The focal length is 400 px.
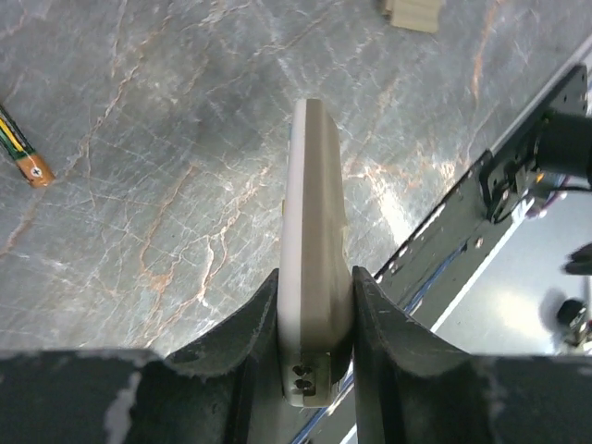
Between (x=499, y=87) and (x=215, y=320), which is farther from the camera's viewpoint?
(x=499, y=87)

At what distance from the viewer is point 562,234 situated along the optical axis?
21.35 inches

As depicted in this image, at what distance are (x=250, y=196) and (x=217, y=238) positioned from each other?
0.03 m

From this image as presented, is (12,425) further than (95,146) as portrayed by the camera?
No

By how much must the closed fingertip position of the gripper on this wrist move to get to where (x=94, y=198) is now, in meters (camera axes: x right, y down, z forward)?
(-0.105, -0.030, 0.048)

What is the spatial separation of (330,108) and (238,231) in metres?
0.10

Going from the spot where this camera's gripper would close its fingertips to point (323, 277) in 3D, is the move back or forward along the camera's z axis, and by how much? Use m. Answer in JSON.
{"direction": "back", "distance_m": 0.042}

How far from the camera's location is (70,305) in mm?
206

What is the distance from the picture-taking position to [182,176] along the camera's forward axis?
8.57 inches

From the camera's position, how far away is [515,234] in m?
0.46

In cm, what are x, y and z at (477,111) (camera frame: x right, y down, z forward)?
(16.3, -9.9, 34.7)

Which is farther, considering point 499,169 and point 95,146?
point 499,169

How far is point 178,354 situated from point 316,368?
0.128ft

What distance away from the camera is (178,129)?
209 millimetres

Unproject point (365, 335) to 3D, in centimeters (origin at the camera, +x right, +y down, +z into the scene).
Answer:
(1.6, 2.5, 8.8)

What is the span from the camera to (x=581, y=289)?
66.2 cm

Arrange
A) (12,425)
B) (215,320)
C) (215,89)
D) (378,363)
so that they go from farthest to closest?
(215,320) > (215,89) > (378,363) > (12,425)

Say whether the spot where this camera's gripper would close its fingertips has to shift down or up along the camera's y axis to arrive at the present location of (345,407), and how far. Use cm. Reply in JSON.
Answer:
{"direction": "down", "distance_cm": 15.0}

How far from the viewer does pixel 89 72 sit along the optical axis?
18.0 centimetres

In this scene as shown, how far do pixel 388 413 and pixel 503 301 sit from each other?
1.653 feet

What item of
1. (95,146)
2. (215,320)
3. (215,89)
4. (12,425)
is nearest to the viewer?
(12,425)

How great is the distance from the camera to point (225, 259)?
248 mm

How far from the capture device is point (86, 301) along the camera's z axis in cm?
21.0

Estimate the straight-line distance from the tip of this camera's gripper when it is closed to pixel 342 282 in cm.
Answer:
3.5

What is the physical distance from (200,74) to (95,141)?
60 millimetres

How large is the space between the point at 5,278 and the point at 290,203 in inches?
5.64

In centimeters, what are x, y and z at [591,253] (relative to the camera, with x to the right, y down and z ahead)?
(8.6, 0.9, 10.9)
